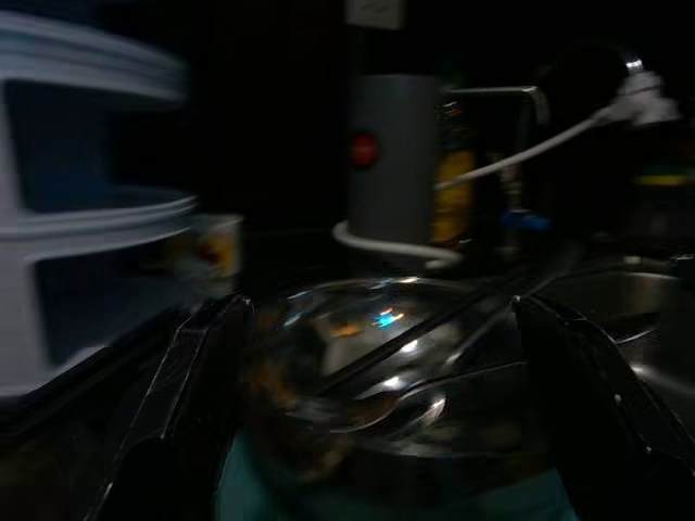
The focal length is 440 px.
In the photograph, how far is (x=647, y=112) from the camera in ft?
1.754

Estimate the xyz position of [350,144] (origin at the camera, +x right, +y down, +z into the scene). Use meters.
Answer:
(-0.003, -0.131, 0.542)

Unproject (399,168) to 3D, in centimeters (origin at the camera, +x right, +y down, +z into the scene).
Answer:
(5.5, -10.0, 53.0)

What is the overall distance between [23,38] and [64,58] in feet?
0.068

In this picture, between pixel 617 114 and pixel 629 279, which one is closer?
pixel 617 114

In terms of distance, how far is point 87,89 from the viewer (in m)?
0.294

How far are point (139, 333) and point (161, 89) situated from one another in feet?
0.643

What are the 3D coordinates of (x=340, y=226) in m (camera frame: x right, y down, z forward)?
(-0.017, -0.036, 0.600)

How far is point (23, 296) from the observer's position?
27.0 centimetres

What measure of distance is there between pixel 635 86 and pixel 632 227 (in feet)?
1.493

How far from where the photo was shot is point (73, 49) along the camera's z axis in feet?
0.893

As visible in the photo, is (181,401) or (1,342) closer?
(181,401)

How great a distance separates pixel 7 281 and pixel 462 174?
556 millimetres

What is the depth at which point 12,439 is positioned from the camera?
7.12 inches

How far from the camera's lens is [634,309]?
29.30 inches

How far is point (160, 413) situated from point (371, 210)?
0.488 meters

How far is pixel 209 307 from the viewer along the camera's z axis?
0.095 meters

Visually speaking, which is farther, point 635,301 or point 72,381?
point 635,301

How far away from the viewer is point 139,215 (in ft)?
1.063

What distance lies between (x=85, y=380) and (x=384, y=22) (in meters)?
0.573

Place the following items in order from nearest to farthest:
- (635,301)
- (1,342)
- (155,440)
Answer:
(155,440)
(1,342)
(635,301)

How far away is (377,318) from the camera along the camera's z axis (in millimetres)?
229

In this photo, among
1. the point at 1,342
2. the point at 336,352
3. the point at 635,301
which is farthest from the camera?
the point at 635,301
